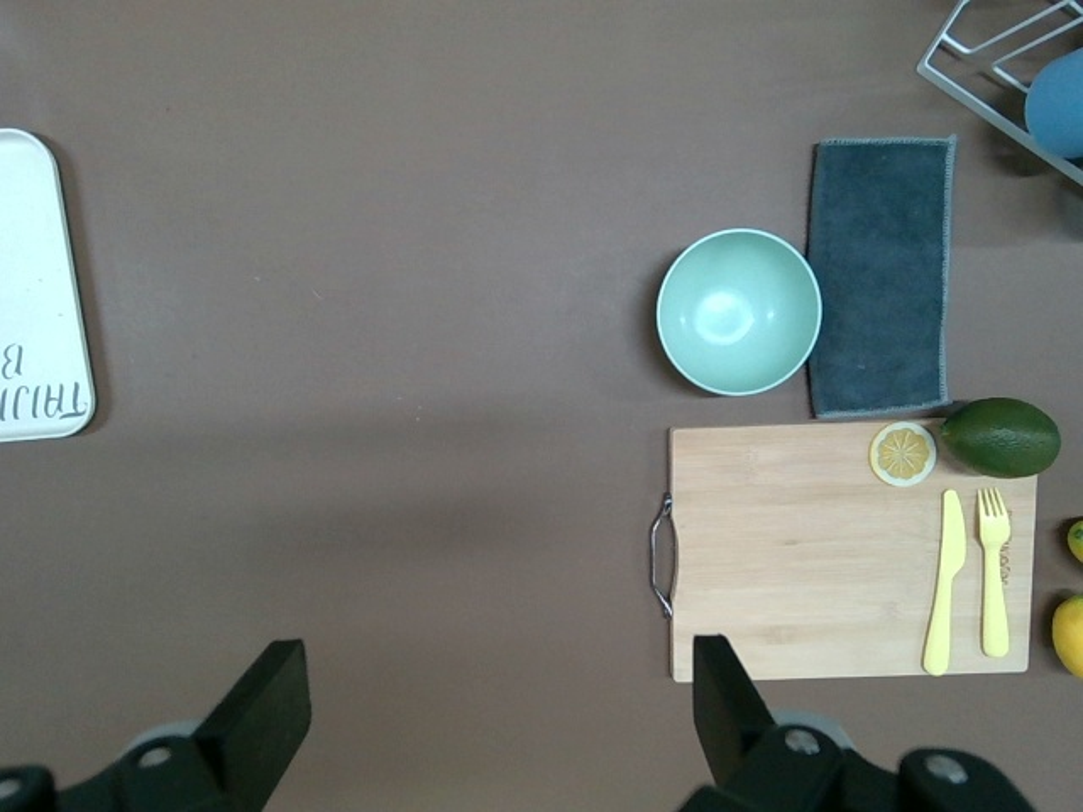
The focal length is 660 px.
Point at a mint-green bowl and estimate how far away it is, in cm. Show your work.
Pixel: (738, 296)
Edges: (739, 229), (739, 395)
Apparent span = 395 − 229 = 166 px
True span ≈ 13.5 cm
Depth = focal length × true span ÷ apparent span = 660 × 13.5 ÷ 166 = 53.7 cm
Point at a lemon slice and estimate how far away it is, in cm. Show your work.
Pixel: (904, 449)
Edges: (870, 454), (934, 454)
Apparent span = 934 − 870 = 64 px
True span ≈ 5.7 cm
Depth = focal length × true span ÷ apparent span = 660 × 5.7 ÷ 64 = 58.8 cm
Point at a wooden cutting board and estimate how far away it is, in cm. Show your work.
Pixel: (806, 559)
Edges: (678, 553), (1033, 545)
Apparent span = √((1033 − 678)² + (553 − 545)²) = 355 px
True span ≈ 32.4 cm
Depth = focal length × true span ÷ apparent span = 660 × 32.4 ÷ 355 = 60.2 cm
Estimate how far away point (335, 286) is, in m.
0.575
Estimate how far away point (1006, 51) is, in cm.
55.3
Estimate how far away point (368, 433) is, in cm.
58.8
